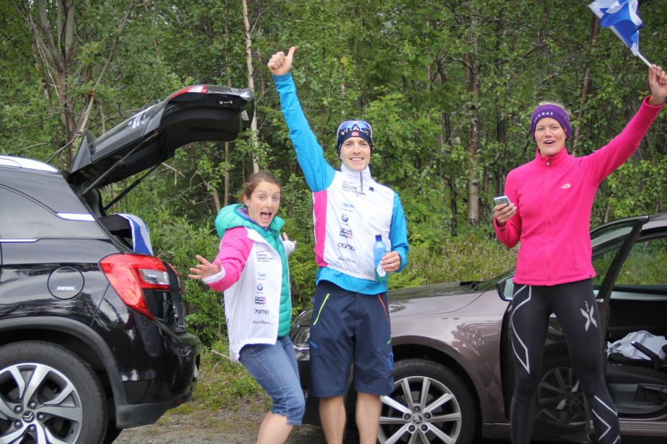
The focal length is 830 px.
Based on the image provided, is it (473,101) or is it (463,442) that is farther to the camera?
(473,101)

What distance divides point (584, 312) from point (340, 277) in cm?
133

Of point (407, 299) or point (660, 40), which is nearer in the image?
point (407, 299)

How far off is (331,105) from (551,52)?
5347 mm

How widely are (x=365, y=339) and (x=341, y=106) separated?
819cm

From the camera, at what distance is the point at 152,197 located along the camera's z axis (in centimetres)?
1114

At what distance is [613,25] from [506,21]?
11.4 metres

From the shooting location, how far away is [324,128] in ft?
42.1

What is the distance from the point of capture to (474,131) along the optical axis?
52.4 feet

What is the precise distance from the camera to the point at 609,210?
14341mm

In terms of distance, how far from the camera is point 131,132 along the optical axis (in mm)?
4945

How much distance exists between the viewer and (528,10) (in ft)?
52.8

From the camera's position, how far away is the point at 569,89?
52.1ft

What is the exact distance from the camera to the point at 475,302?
209 inches

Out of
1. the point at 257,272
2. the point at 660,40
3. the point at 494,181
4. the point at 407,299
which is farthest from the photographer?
the point at 494,181

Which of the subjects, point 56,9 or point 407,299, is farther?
point 56,9

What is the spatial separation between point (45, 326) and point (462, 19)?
1262cm

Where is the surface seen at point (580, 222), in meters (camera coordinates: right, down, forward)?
(1.34, 0.00, 4.54)

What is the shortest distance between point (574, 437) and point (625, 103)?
13211 millimetres

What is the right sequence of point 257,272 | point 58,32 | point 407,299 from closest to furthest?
point 257,272 → point 407,299 → point 58,32

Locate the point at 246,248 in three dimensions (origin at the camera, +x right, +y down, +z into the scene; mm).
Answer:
(-455, 138, 4321)

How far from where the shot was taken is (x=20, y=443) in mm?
4366

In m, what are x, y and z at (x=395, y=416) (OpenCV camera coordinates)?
(0.38, 1.21, 5.14)
